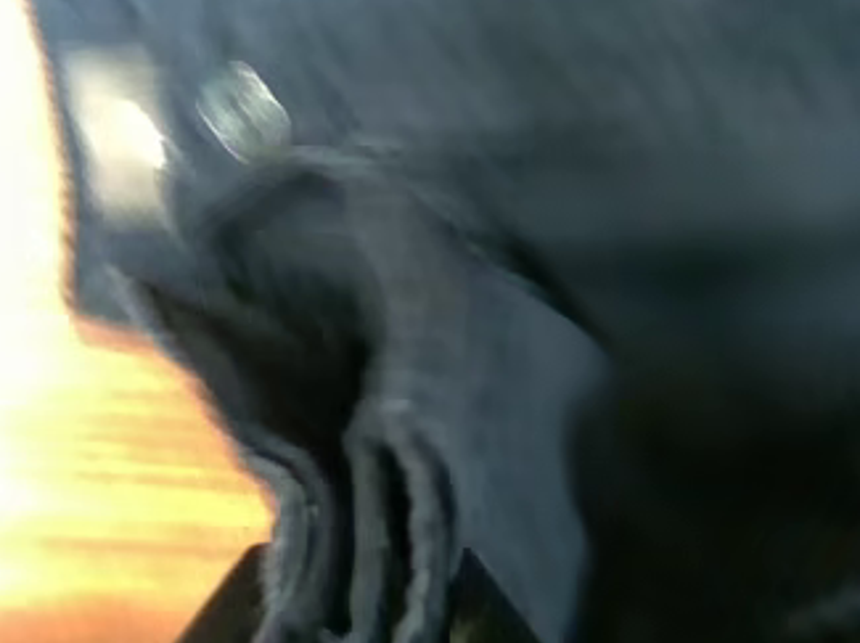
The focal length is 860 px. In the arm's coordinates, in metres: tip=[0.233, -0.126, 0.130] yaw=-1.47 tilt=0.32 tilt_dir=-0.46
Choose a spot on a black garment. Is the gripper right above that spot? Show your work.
Black garment: at (691, 308)
Spot straight below the gripper: (273, 323)
Offset right in the image ~ 0.121 m
Offset up in the image ~ -0.001 m
Image right, in the arm's axes = (cos(yaw), sin(yaw)) = (cos(-1.47), sin(-1.47)) = (0.101, -0.995)
Image up, in the arm's axes = (-sin(yaw), cos(yaw)) = (0.995, 0.101)
Move = offset right * image right + offset up * image up = 0.121 * (0.101, -0.995) + (-0.001) * (0.995, 0.101) = (0.011, -0.120) m
Target = tip + move = (0.233, -0.126) + (0.011, -0.120) = (0.244, -0.246) m
Distance to move = sqrt(0.011**2 + (-0.120)**2) = 0.121 m
Lined up (within 0.02 m)? 0.121 >= 0.02, so no
